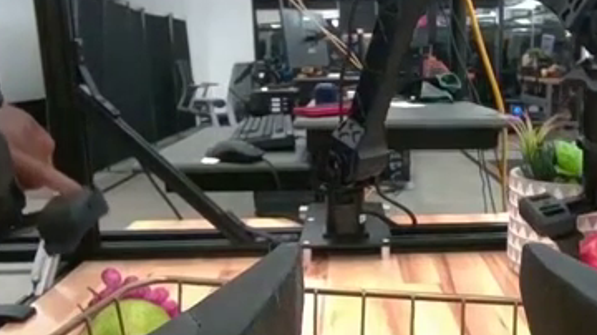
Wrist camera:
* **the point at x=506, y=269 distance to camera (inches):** 25
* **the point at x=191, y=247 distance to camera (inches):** 30
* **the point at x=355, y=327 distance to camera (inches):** 21
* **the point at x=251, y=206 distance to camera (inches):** 43
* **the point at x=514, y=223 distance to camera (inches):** 25
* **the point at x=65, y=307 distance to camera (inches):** 25
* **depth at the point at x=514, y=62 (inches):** 184
